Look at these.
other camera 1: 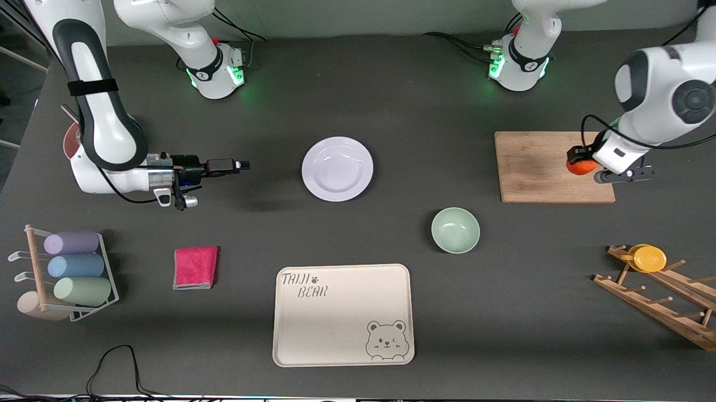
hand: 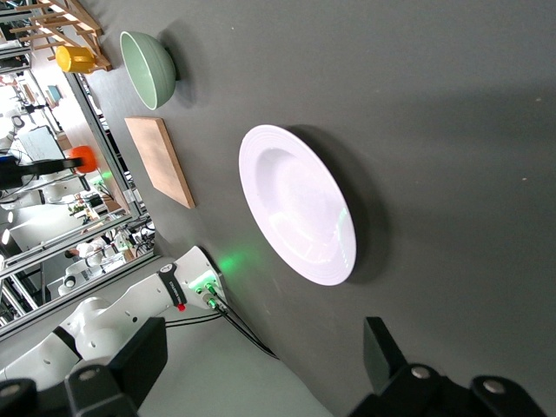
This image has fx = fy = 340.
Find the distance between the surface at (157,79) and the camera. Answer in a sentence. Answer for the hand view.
The surface at (157,79) lies at roughly 55.6 centimetres from the camera.
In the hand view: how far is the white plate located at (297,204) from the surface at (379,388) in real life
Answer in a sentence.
The direct distance between the surface at (379,388) and the white plate located at (297,204) works out to 33.7 centimetres.
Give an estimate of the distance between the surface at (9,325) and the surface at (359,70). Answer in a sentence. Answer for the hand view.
The direct distance between the surface at (9,325) and the surface at (359,70) works out to 165.0 centimetres.
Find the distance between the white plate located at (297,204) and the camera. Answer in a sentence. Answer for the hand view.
Looking through the camera, the white plate located at (297,204) is about 45.1 centimetres away.
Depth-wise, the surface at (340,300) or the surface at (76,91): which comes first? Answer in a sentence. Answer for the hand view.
Comparing how far the surface at (340,300) and the surface at (76,91) are from the camera, the nearer is the surface at (340,300).
